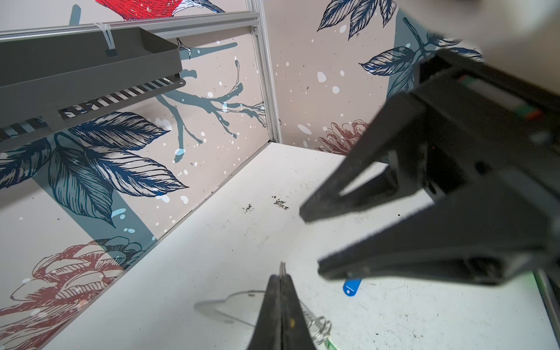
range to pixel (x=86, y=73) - 247 mm.
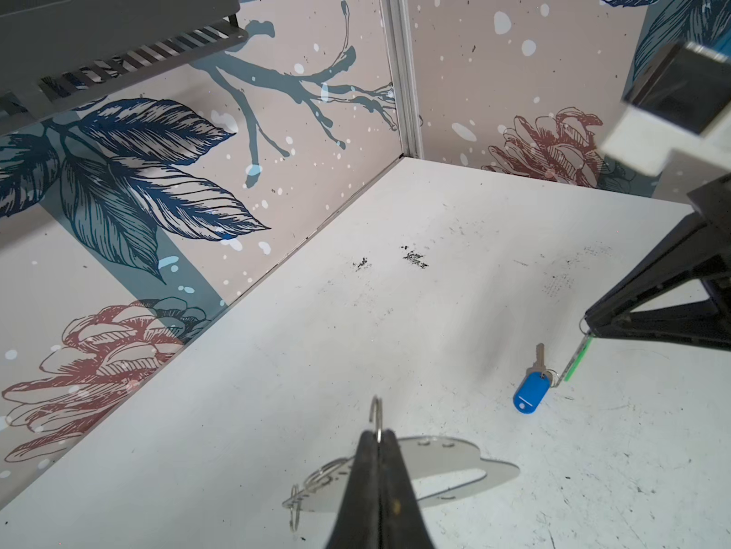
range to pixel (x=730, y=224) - 143 mm.
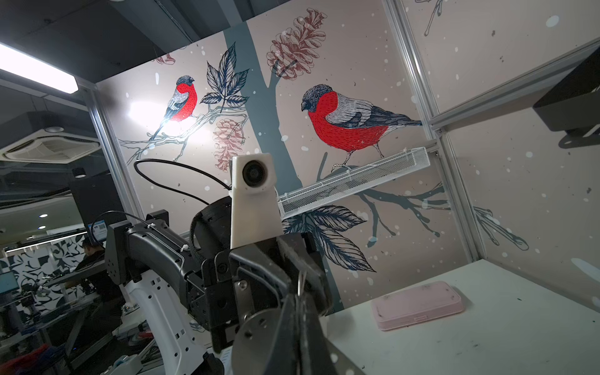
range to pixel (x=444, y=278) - 613 mm.
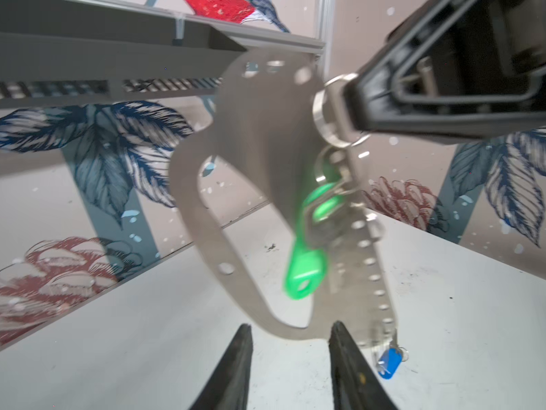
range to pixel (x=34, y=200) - 381 mm.
